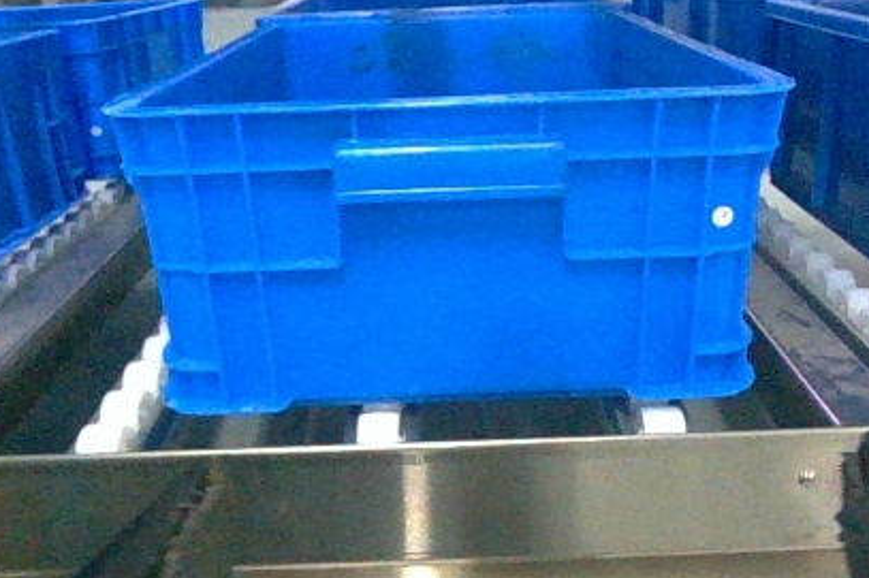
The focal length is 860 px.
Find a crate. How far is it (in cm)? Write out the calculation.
Location: (485, 201)
Endpoints: (145, 216), (755, 196)
Apparent span = sqrt((755 - 145)**2 + (216 - 196)**2) = 610 px
Physical span ~ 29.3 cm
Depth = focal length * physical span / apparent span = 860 * 29.3 / 610 = 41.3 cm
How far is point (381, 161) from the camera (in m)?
0.38
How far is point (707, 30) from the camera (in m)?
0.89
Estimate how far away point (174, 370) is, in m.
0.45
